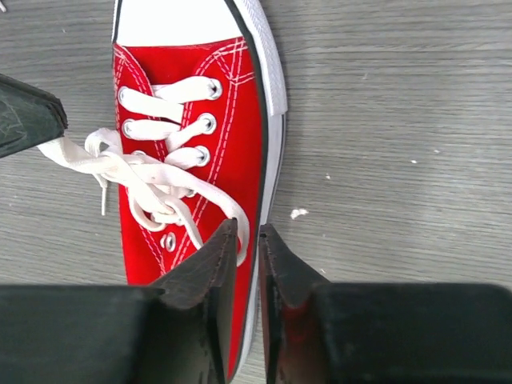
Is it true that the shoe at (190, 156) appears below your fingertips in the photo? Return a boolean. False
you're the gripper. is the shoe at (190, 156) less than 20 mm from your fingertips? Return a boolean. False
